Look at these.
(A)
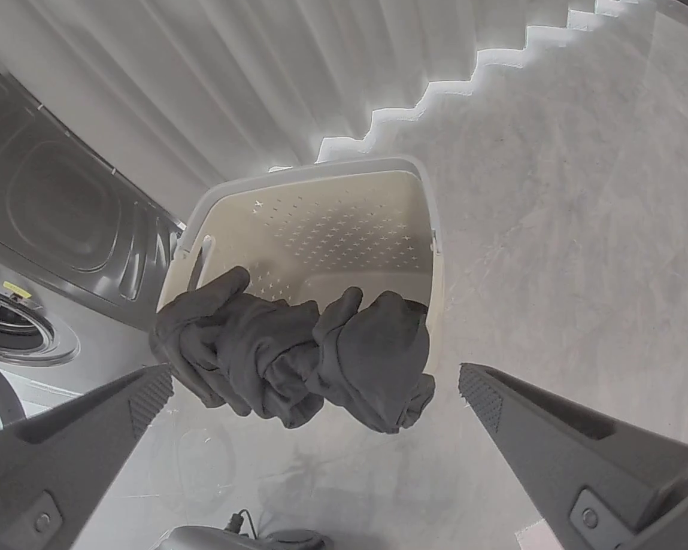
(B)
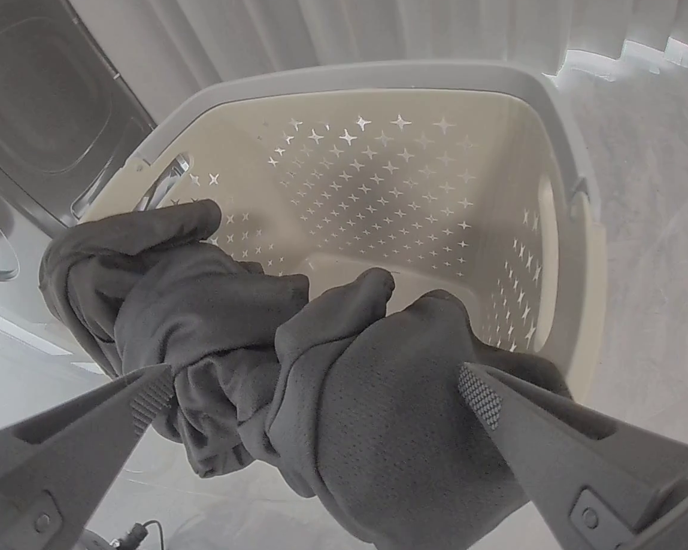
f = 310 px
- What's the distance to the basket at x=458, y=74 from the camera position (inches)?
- roughly 7.9 in
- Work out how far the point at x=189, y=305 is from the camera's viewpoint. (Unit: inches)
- roughly 6.7 in
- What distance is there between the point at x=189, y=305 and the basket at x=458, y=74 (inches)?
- roughly 9.8 in
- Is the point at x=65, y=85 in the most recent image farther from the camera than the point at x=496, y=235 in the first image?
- no
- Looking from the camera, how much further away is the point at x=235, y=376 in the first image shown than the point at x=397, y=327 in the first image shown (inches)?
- roughly 2.5 in
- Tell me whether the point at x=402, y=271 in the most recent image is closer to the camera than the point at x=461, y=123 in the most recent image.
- no
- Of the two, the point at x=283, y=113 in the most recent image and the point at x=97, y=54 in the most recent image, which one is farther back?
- the point at x=97, y=54 in the most recent image
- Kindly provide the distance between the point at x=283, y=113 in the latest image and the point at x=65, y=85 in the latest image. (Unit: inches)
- roughly 18.0 in
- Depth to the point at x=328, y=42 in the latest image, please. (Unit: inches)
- roughly 20.4 in
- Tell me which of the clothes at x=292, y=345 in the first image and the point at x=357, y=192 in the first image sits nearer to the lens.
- the clothes at x=292, y=345 in the first image
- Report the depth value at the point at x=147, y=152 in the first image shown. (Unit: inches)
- roughly 27.3 in
